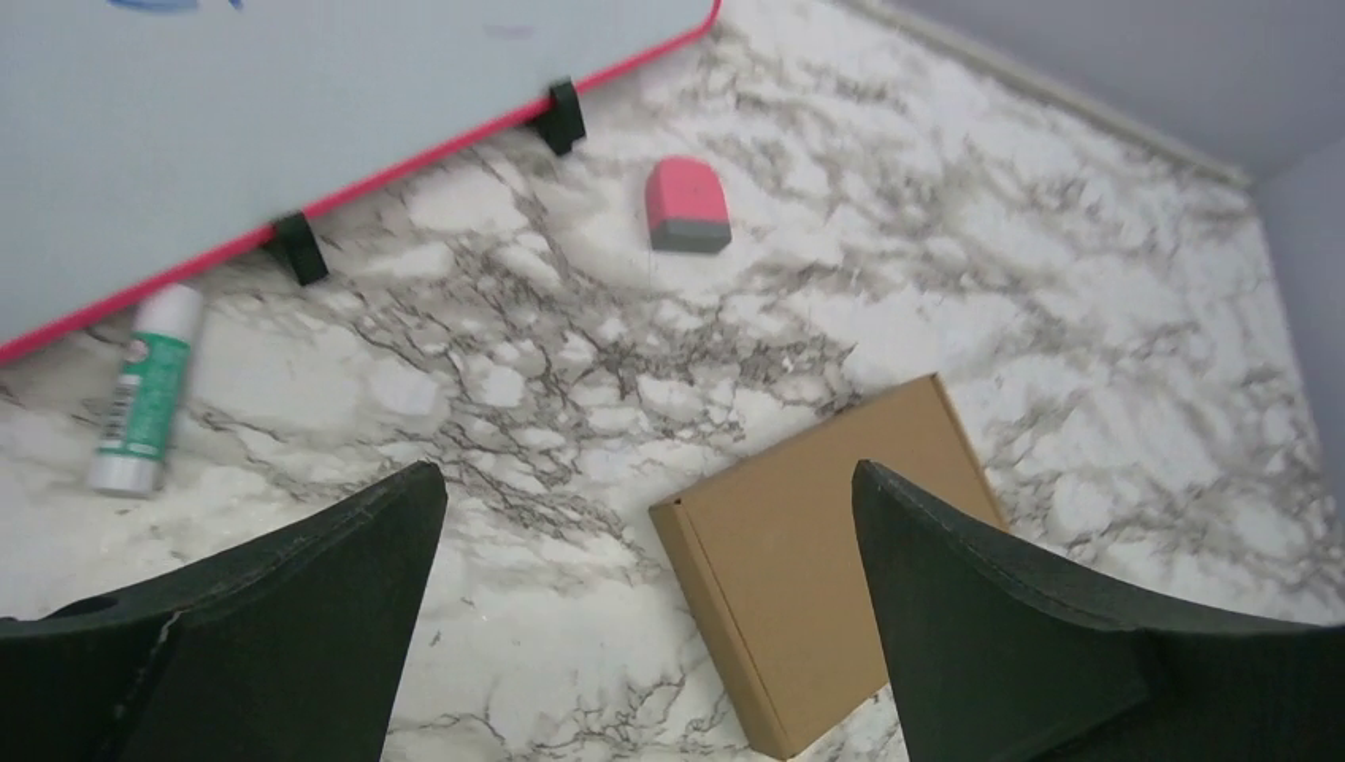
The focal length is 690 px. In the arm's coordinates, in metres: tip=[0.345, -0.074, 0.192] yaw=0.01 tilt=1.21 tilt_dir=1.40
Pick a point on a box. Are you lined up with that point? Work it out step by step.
Box: at (754, 527)
Where the gripper would land if it went straight down: (483, 542)
Gap right in the picture ≈ 0.124 m
Gap up in the picture ≈ 0.009 m
Picture right, in the arm's axes = (cos(yaw), sin(yaw)) = (cos(0.01), sin(0.01)) = (1.000, 0.010)
Picture up, in the arm's axes = (-sin(yaw), cos(yaw)) = (-0.010, 1.000)
Move = gap right × picture right + gap up × picture up = 0.124 × (1.000, 0.010) + 0.009 × (-0.010, 1.000) = (0.124, 0.010) m
Goal = tip + move = (0.345, -0.074) + (0.124, 0.010) = (0.469, -0.064) m
Distance to move = √(0.124² + 0.010²) = 0.124 m
Lined up (within 0.02 m)? 0.124 ≥ 0.02, so no
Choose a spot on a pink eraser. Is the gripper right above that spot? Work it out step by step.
Pink eraser: at (684, 191)
Where the gripper would land if it went straight down: (483, 542)
Gap right in the picture ≈ 0.091 m
Gap up in the picture ≈ 0.195 m
Picture right, in the arm's axes = (cos(yaw), sin(yaw)) = (cos(0.01), sin(0.01)) = (1.000, 0.010)
Picture up, in the arm's axes = (-sin(yaw), cos(yaw)) = (-0.010, 1.000)
Move = gap right × picture right + gap up × picture up = 0.091 × (1.000, 0.010) + 0.195 × (-0.010, 1.000) = (0.089, 0.196) m
Goal = tip + move = (0.345, -0.074) + (0.089, 0.196) = (0.434, 0.122) m
Distance to move = √(0.089² + 0.196²) = 0.215 m
Lined up (within 0.02 m)? 0.215 ≥ 0.02, so no
